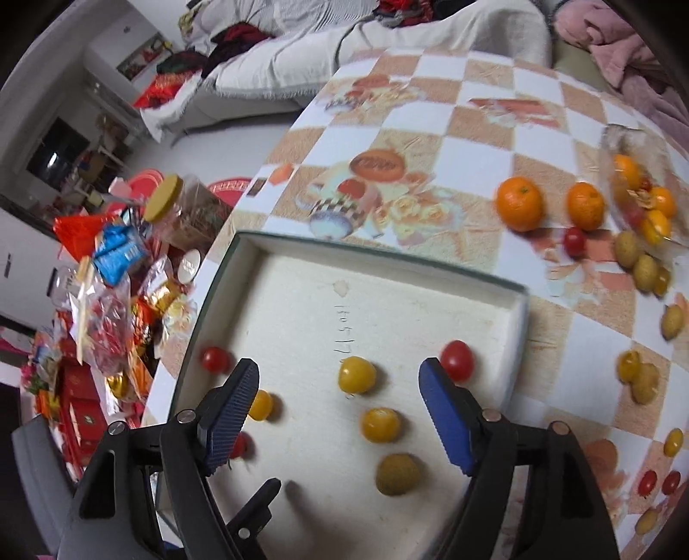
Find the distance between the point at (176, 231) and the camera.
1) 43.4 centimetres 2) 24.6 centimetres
1) 43.4 centimetres
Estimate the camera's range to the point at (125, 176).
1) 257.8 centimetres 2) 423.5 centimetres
1) 257.8 centimetres
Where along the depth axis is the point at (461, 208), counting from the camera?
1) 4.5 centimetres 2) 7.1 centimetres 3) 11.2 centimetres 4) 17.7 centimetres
4) 17.7 centimetres
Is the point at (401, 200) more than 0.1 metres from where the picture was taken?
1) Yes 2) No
1) Yes
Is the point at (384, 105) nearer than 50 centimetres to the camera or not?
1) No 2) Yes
2) Yes
